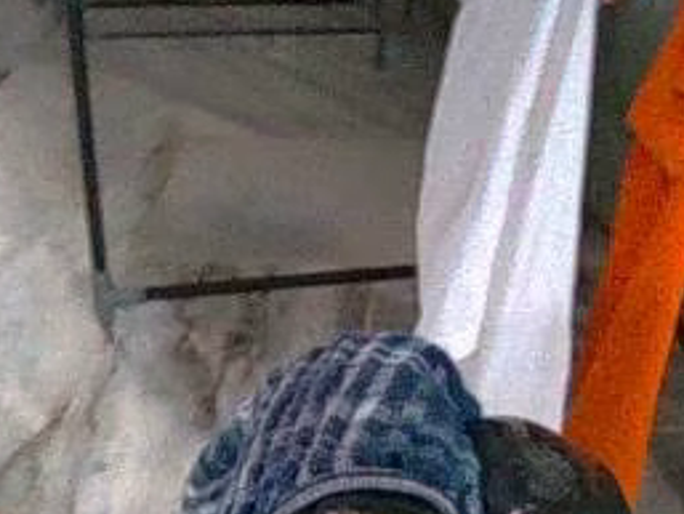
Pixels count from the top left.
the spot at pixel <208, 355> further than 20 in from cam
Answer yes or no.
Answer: Yes.
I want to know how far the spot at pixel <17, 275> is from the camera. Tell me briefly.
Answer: 50.1 in from the camera.
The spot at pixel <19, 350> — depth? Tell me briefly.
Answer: Close to 46.1 in.
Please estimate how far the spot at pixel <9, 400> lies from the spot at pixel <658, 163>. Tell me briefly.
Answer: Looks like 27.6 in.
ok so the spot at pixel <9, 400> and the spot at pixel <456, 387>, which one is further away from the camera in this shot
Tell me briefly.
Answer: It would be the spot at pixel <9, 400>.
